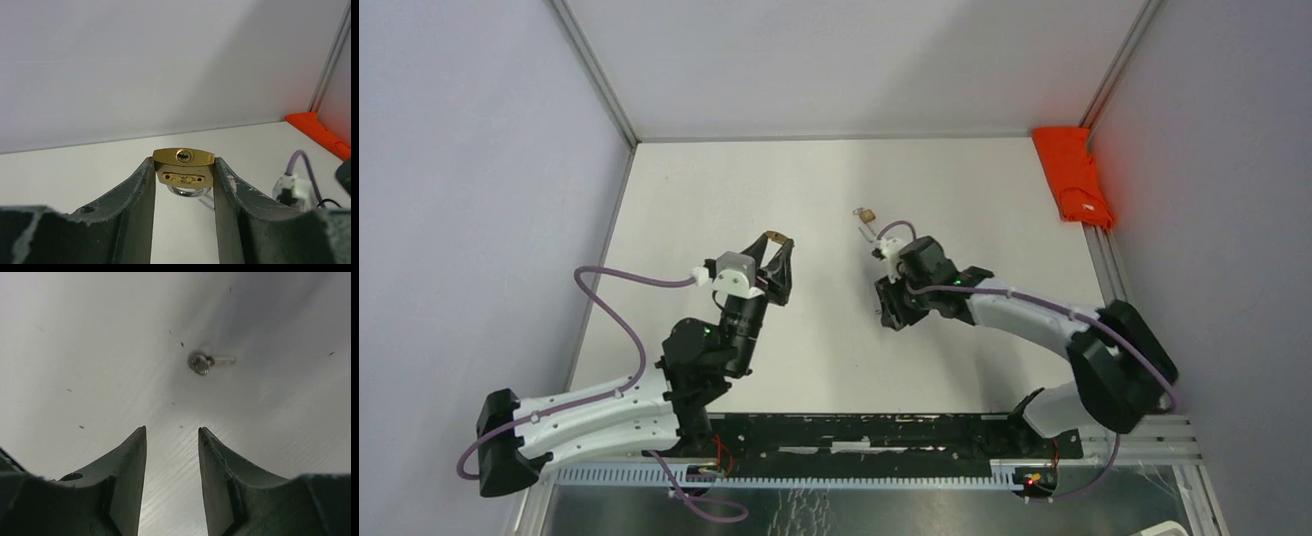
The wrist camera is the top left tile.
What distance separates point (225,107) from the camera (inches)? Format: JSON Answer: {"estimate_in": 31.7}
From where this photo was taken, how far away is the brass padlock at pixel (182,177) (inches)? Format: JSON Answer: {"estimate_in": 5.6}
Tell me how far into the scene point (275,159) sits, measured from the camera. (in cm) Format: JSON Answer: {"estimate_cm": 68.2}
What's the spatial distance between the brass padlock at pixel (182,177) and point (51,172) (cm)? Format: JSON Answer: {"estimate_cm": 56.7}
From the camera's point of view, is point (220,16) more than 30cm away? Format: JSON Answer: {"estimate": true}
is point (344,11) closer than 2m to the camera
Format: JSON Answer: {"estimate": true}
